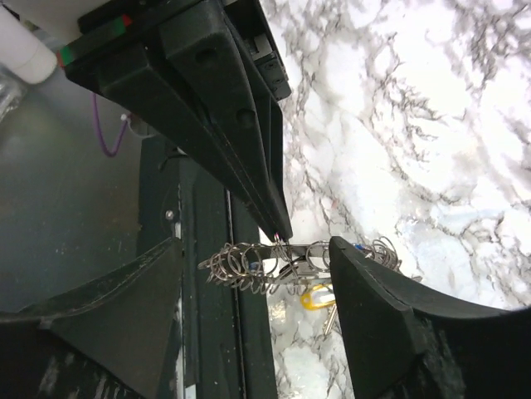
> In which direction and by how much should the end effector translate sideways to align with the keys at (317, 297)? A rough figure will do.
Right by 57mm
> what's the forward distance to the keys at (317, 297) from the fingertips along the gripper's axis
A rough figure will do.
Around 58mm
